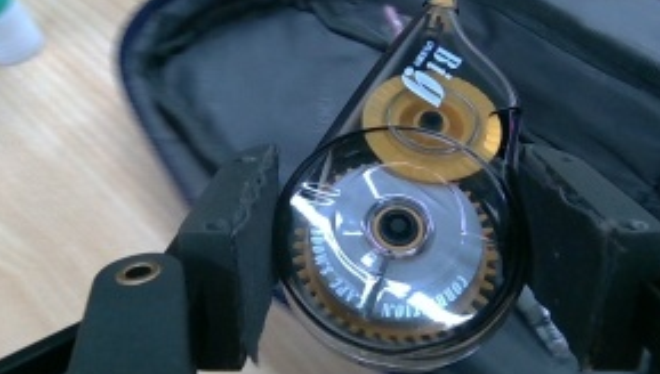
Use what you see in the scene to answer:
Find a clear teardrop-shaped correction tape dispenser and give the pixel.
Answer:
(430,112)

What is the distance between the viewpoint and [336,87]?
204 mm

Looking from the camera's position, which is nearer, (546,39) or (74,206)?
(546,39)

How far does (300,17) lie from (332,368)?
152 millimetres

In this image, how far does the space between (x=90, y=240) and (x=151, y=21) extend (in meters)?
0.085

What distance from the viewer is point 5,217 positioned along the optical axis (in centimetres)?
19.9

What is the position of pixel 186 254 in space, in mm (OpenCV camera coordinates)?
(-19, 9, 69)

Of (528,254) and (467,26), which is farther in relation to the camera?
(467,26)

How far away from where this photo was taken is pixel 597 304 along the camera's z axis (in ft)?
0.213

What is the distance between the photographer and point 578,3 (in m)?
0.169

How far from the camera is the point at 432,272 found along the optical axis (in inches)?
3.24

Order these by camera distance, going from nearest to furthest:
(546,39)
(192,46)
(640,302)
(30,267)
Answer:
(640,302) → (546,39) → (30,267) → (192,46)

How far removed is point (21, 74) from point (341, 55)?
153mm

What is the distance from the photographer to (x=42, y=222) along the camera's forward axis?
0.644 feet

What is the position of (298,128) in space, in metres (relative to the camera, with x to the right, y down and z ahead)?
(-0.012, -0.023, 0.192)

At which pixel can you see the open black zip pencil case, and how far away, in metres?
[252,74], 0.206 metres

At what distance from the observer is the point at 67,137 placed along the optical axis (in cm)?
21.6

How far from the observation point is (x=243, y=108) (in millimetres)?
196

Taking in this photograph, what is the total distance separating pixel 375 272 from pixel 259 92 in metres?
0.135
